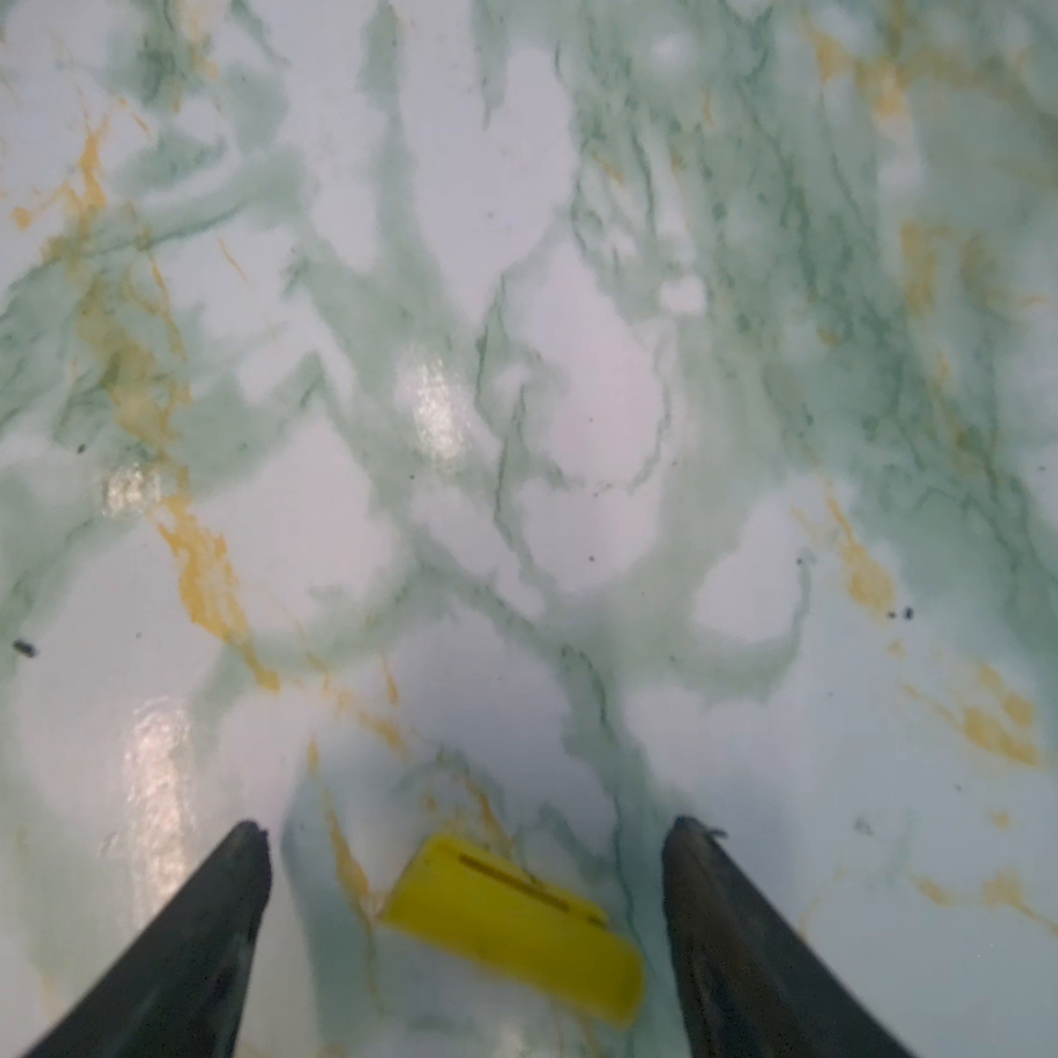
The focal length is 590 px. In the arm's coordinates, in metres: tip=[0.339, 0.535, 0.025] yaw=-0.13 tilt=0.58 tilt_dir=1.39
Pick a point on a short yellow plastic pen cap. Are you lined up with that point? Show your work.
Short yellow plastic pen cap: pixel (514, 923)
Going straight down, the gripper lands at: (451, 845)
Gap right in the image ≈ 0.009 m
Gap up in the image ≈ -0.011 m
Image right, in the arm's axes = (cos(yaw), sin(yaw)) = (cos(-0.13), sin(-0.13)) = (0.992, -0.130)
Image up, in the arm's axes = (-sin(yaw), cos(yaw)) = (0.130, 0.992)
Move = gap right * image right + gap up * image up = 0.009 * (0.992, -0.130) + (-0.011) * (0.130, 0.992) = (0.007, -0.012) m
New position = tip + move = (0.339, 0.535) + (0.007, -0.012) = (0.346, 0.523) m
Distance to move = sqrt(0.007^2 + (-0.012)^2) = 0.014 m
Lined up (within 0.02 m)? 0.014 < 0.02, so yes
